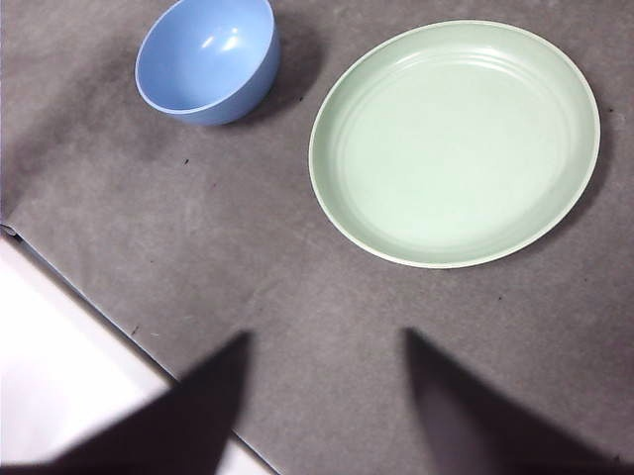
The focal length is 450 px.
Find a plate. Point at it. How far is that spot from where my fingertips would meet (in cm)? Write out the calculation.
Where the fingertips would meet: at (328, 343), depth ≈ 12.3 cm
Plate: at (455, 142), depth ≈ 34.2 cm
Ahead = object depth - fingertip depth = 34.2 - 12.3 = 21.9 cm
Right of the fingertips ≈ 9.9 cm
Down from the fingertips ≈ -10.2 cm
Distance = √(ahead² + right² + down²) = √(21.9² + 9.9² + (-10.2)²) = 26.1 cm
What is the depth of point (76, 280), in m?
0.413
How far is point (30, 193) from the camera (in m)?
0.472
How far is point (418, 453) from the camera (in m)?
0.281
